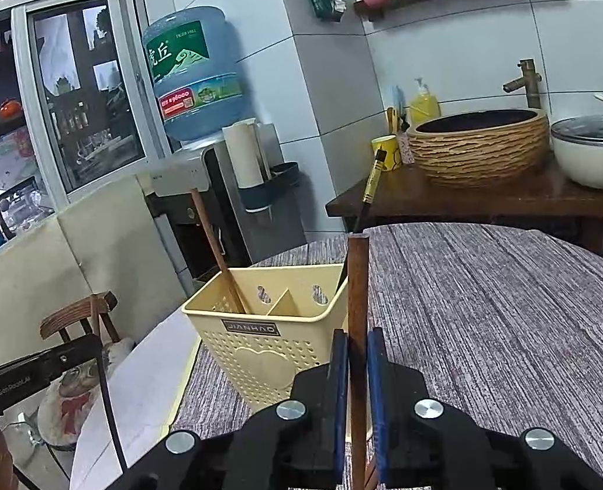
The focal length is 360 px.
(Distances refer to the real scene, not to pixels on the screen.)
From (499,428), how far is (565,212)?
54.5cm

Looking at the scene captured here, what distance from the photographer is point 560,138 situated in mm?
572

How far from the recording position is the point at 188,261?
117.9cm

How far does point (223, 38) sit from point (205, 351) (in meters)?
0.852

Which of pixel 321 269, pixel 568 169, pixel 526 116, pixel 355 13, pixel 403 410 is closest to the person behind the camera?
pixel 403 410

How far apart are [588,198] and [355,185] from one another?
2.239 ft

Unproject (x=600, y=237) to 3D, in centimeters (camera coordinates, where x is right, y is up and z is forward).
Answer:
(62.7, 1.7, 56.8)

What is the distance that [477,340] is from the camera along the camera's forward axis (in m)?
0.353

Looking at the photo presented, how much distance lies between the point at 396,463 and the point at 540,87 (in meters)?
1.165

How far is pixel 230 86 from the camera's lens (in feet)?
3.094

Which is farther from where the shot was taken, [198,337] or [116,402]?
[198,337]

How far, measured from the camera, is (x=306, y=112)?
3.131ft

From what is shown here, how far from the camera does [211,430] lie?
35.4cm

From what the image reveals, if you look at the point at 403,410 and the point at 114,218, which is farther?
the point at 114,218

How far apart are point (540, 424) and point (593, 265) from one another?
0.279 m

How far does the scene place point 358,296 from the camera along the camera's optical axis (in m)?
0.108

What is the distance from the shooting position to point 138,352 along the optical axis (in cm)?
54.6

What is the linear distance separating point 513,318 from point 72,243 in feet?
3.547

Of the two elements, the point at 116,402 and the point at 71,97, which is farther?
the point at 71,97

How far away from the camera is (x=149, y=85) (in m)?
1.083

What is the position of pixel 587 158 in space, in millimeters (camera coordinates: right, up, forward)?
(541, 173, 516)

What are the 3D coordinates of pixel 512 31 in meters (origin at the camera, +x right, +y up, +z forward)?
(0.607, 0.656, 0.808)

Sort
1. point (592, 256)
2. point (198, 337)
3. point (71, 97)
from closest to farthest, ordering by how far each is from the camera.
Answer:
point (592, 256) < point (198, 337) < point (71, 97)
